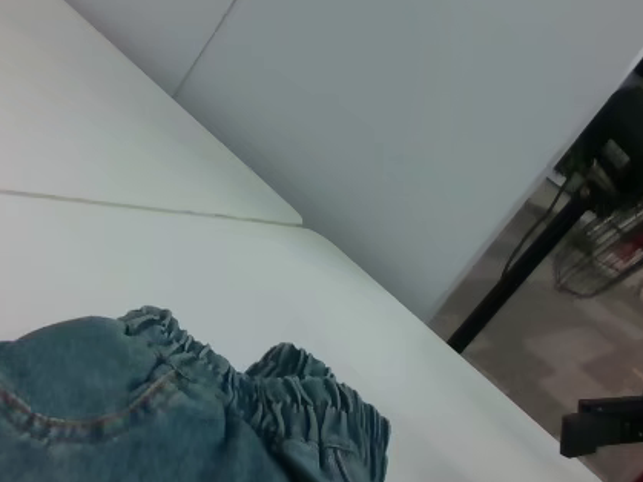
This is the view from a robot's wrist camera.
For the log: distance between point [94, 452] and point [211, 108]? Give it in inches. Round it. roughly 29 inches
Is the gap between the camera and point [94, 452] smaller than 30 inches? yes
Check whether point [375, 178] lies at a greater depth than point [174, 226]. yes
